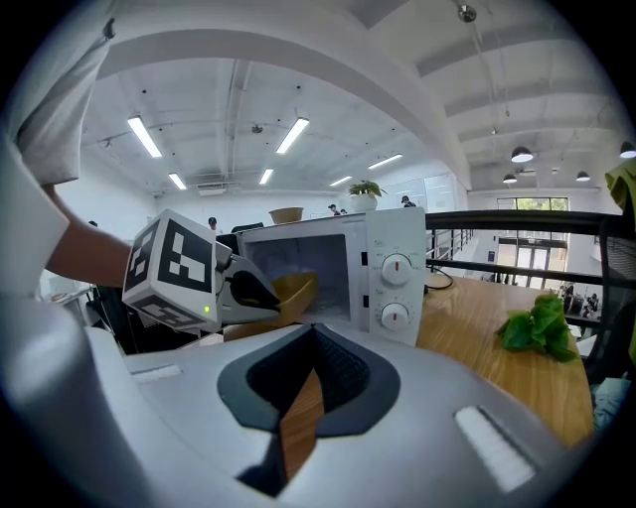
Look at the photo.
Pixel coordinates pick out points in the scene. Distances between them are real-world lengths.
Prompt: Report the point-to-point distance between point (223, 227) and point (229, 302). Tell me briefly.
Response: Around 572 centimeters, point to point.

Prompt: How much further from the lens than point (229, 302) is point (378, 301)? Tell me briefly.
Response: About 6 centimeters further away.

Prompt: How far are point (408, 125) and point (378, 301) from each other? Tell me briefly.
Response: Around 218 centimeters, point to point.

